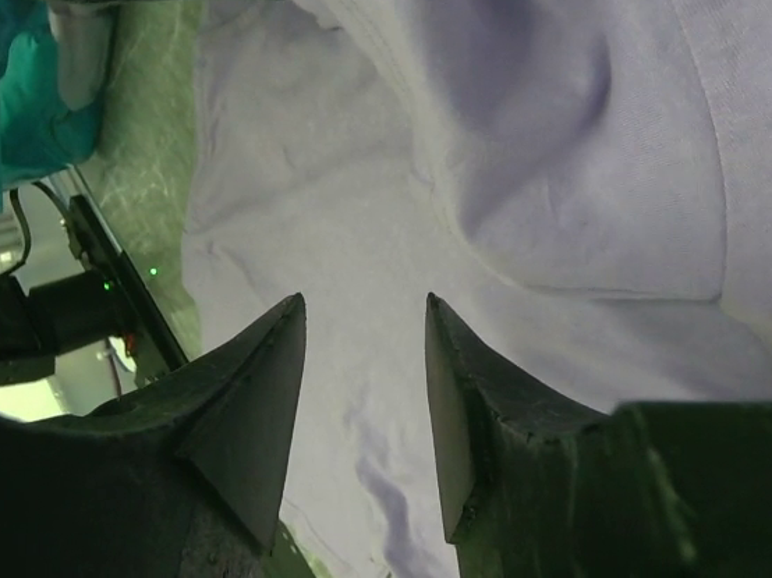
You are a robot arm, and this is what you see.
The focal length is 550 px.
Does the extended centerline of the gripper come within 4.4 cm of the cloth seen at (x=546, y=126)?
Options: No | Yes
No

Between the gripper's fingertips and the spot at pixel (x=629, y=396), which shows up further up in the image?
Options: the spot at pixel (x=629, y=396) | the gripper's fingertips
the gripper's fingertips

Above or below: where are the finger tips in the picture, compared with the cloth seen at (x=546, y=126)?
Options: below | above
below

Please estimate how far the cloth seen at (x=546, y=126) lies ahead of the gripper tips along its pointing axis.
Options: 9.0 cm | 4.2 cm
4.2 cm

